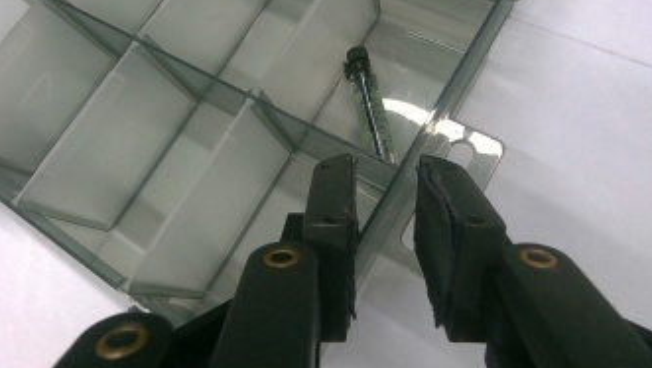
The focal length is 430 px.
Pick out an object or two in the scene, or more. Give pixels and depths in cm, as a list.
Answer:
- bolt (369, 103): 15.5 cm

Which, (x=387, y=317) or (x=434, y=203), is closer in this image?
(x=434, y=203)

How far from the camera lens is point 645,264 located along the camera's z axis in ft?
0.410

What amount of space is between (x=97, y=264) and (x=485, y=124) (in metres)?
0.131

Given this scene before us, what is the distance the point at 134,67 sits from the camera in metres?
0.144

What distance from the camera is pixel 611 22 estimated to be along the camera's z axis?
0.149 meters

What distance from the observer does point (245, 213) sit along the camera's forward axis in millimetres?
153

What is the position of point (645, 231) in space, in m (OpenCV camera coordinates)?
(0.100, 0.015, 0.127)

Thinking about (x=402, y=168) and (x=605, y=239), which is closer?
(x=402, y=168)

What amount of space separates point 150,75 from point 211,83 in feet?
0.096

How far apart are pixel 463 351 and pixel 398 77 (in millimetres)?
98

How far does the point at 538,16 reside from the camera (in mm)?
156

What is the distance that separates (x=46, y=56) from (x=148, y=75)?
0.050 m

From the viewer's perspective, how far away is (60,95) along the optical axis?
179mm

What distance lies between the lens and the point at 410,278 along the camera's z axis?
14.0 cm

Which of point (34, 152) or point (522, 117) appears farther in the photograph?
point (34, 152)

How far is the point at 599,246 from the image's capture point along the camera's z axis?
12.9 cm

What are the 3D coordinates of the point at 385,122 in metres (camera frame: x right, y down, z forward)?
(0.022, -0.022, 0.154)
